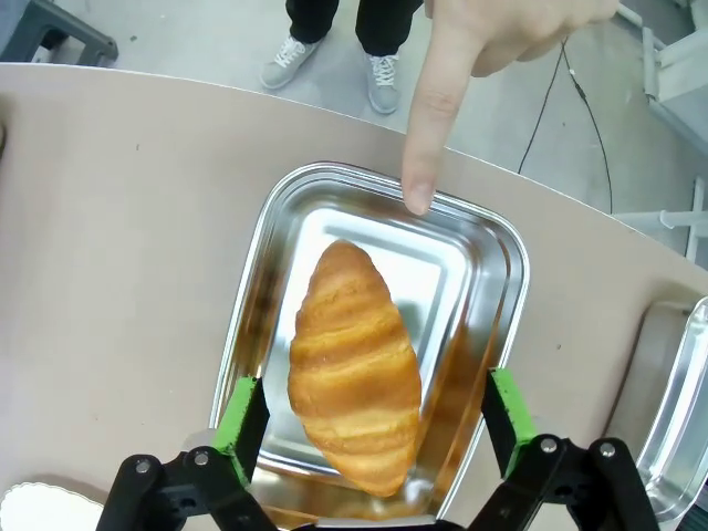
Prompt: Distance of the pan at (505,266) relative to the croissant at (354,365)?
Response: approx. 8.9 centimetres

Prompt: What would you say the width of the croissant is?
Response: approx. 6.4 centimetres

